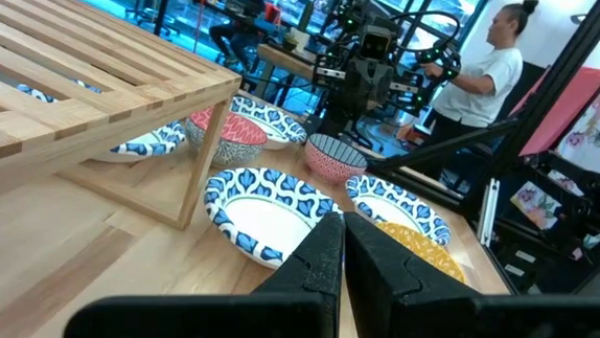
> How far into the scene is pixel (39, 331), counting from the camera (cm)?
I'd estimate 22.1 centimeters.
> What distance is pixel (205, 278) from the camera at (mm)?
313 millimeters or so.
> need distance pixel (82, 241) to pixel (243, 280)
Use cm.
The distance is about 14.5 centimeters.
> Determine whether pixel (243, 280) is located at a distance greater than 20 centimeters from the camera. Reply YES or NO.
YES.
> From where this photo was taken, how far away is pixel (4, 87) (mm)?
Somewhere near 124 millimeters.
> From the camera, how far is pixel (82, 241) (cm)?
The depth is 29.6 centimeters.
